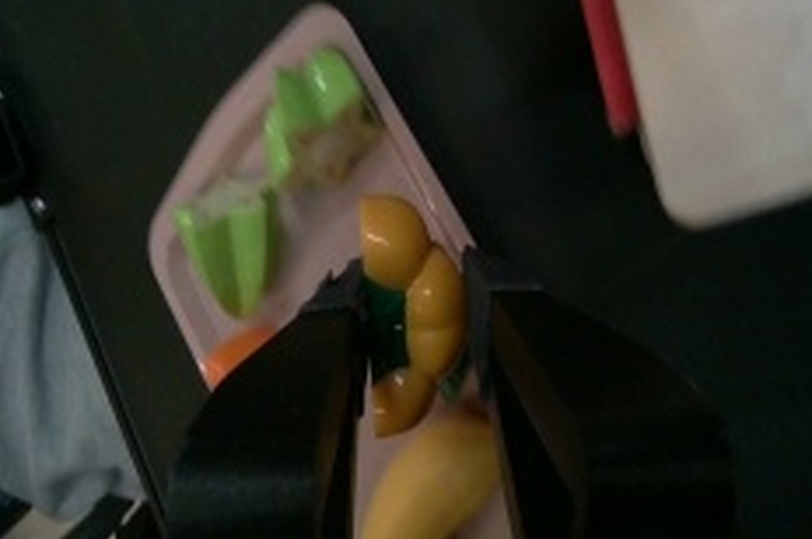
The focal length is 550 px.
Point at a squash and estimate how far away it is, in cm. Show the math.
Pixel: (421, 488)
Opposite edges: (376, 488), (460, 530)
Size in the image = √((460 - 376)² + (530 - 488)²) = 94 px
Actual size ≈ 3.8 cm
Distance from the camera = focal length × actual size / size in the image = 550 × 3.8 / 94 = 22.2 cm
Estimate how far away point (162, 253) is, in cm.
29.2
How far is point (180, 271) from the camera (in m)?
0.295
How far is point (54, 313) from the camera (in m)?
0.537
